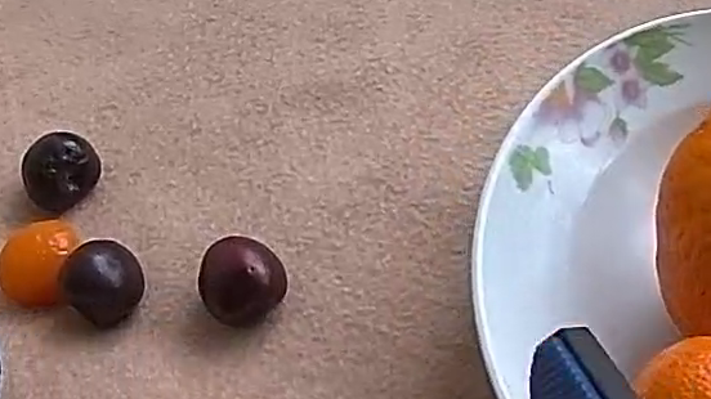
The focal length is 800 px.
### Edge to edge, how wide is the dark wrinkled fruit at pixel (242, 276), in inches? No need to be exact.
It measures about 1 in.

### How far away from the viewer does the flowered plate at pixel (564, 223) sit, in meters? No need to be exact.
Maybe 0.19 m.

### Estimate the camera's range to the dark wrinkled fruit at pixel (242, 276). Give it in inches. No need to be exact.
Looks like 8 in.

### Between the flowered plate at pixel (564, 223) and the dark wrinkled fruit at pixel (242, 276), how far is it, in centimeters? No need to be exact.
They're about 9 cm apart.

